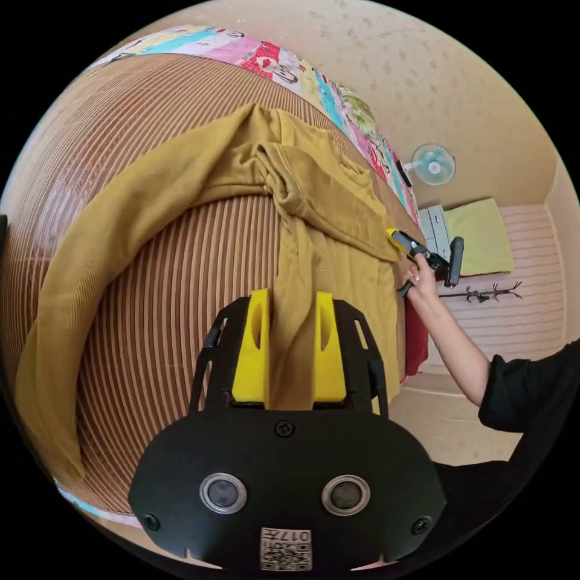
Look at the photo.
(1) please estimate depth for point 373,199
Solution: roughly 0.593 metres
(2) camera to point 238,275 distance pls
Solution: roughly 0.226 metres
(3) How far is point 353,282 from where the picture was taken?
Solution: roughly 0.405 metres
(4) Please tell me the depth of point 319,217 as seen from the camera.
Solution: roughly 0.304 metres
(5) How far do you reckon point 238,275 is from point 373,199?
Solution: roughly 0.665 metres
